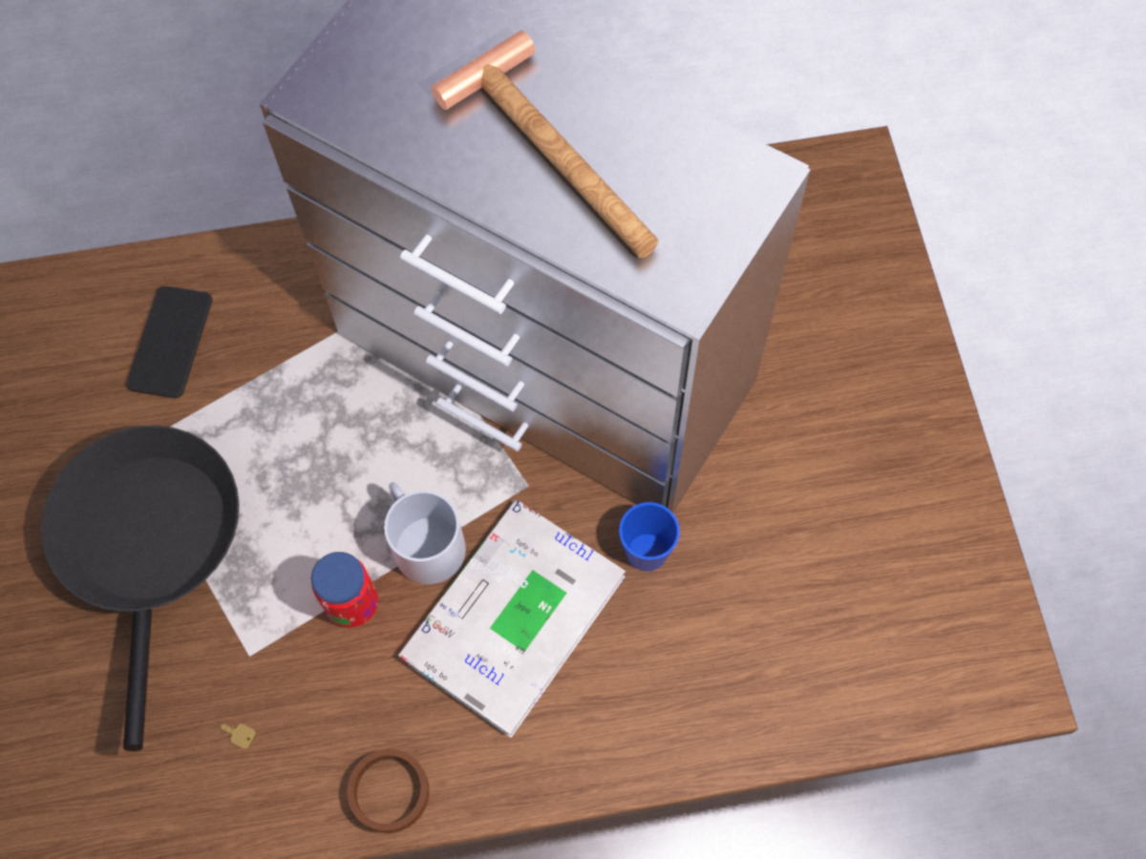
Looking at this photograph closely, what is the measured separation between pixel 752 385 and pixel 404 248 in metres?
0.532

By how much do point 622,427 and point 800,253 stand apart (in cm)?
48.0

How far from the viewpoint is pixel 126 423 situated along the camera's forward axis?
71.05 inches

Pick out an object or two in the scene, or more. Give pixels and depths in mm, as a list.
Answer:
- jar [344,589]: 1600 mm
- key [241,735]: 1643 mm

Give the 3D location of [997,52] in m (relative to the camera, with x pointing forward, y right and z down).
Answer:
(2.864, 0.865, -0.768)

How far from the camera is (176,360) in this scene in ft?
6.004

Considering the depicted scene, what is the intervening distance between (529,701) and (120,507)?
57.1cm

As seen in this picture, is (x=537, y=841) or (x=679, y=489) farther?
(x=537, y=841)

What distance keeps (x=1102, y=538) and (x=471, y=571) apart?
1.292m

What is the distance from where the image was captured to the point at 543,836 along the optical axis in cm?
226.8

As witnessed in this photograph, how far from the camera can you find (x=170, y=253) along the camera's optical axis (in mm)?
1903

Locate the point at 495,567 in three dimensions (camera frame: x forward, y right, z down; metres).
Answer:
(1.699, -0.094, 0.167)

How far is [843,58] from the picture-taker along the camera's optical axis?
2863mm

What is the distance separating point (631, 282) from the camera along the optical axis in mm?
1325

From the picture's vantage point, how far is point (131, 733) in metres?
1.575

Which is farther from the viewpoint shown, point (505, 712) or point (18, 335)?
point (18, 335)

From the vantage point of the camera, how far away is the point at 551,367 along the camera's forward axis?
5.014 ft

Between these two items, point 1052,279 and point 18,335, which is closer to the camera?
point 18,335
